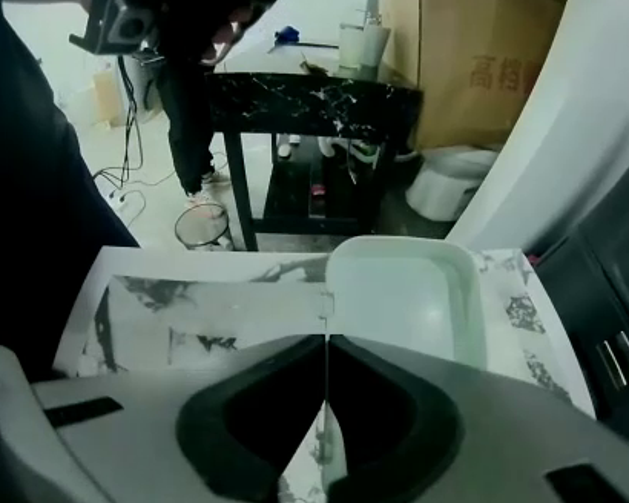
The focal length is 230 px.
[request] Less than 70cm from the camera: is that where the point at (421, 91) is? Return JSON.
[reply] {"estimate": true}
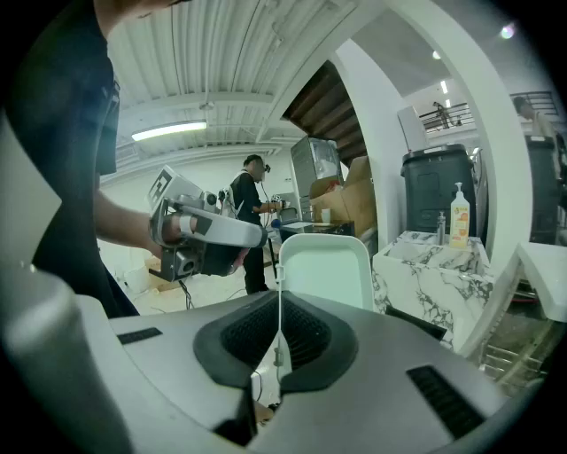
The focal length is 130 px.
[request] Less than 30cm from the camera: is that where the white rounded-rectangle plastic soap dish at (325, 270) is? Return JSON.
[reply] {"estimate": true}
